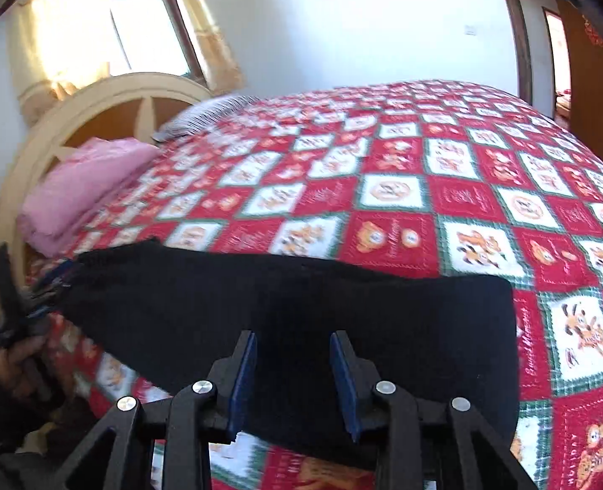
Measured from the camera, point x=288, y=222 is 12.6in away.
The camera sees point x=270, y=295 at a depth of 8.4in.
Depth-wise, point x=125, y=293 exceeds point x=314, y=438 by 5.6in.
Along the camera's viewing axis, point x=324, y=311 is 7.2in out.
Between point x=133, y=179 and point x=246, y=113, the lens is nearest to point x=133, y=179.
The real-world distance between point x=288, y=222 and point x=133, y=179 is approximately 30.8in.
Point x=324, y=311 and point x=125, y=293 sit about 10.2in from each other.
